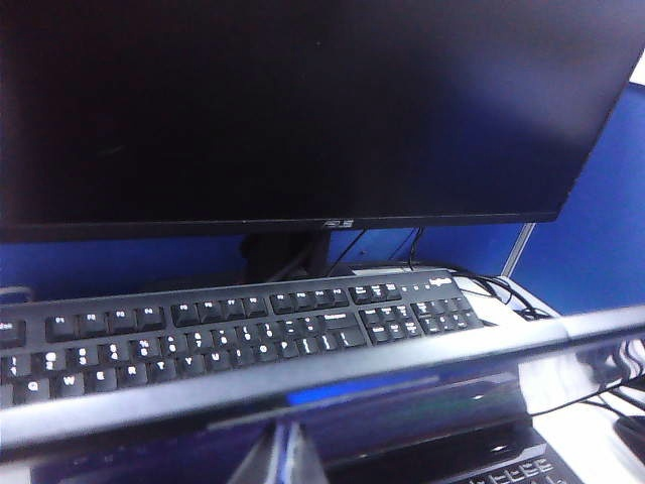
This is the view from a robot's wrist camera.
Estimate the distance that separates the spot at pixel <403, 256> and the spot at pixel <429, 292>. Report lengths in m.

Roughly 0.184 m in a straight line.

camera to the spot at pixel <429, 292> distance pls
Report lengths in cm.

Roughly 49.1 cm from the viewpoint.

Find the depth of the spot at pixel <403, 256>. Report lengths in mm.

Around 672 mm.

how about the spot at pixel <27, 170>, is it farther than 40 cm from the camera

no

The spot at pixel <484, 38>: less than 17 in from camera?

yes

